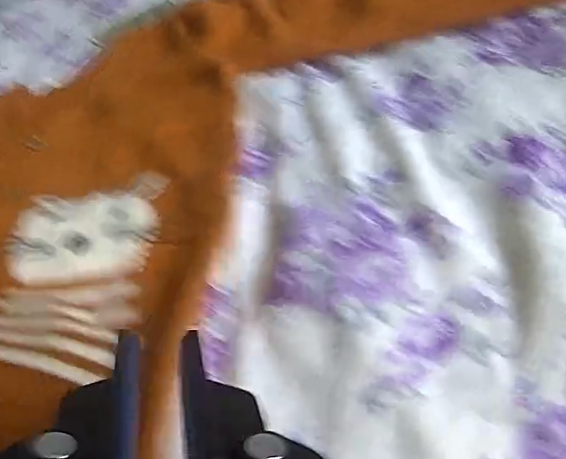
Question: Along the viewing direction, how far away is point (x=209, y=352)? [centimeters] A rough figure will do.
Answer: 19 cm.

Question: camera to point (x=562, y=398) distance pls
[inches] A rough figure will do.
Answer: 5 in.

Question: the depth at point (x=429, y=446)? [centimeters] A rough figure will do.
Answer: 14 cm.

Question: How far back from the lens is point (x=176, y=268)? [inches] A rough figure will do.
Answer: 8 in.

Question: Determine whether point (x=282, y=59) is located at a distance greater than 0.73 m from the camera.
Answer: No.

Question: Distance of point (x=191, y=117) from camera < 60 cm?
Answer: Yes.

